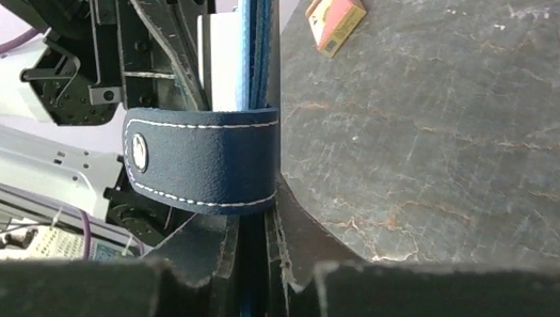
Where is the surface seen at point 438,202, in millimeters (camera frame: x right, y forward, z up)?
(100, 299, -27)

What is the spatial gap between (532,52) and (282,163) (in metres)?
0.296

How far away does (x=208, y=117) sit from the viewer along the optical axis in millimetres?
95

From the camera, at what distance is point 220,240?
8.9 centimetres

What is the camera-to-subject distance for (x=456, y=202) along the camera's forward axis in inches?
11.29

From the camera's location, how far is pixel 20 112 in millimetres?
385

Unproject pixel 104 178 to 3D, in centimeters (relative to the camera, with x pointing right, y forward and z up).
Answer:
(-19.4, 50.1, -2.2)

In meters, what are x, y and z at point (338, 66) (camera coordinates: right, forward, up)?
(0.063, 0.502, 0.101)

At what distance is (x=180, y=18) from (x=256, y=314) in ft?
0.542

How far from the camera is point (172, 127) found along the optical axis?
9.9 cm

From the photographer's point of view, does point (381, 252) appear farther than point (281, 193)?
Yes

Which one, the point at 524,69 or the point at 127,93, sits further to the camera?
the point at 524,69

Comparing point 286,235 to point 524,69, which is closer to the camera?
point 286,235

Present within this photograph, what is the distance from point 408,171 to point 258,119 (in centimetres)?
25.6

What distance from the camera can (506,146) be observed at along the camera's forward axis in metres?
0.271

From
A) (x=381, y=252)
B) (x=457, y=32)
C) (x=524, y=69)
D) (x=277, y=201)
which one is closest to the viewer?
(x=277, y=201)

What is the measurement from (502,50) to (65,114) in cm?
33.3

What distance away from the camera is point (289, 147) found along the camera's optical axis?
52.8 centimetres

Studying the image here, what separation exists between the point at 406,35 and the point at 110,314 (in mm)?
414

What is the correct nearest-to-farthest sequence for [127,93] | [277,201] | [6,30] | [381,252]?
[277,201] → [127,93] → [381,252] → [6,30]

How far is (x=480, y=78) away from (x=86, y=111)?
0.297 metres

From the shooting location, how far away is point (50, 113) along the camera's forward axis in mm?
375

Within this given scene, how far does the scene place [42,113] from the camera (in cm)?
37.7
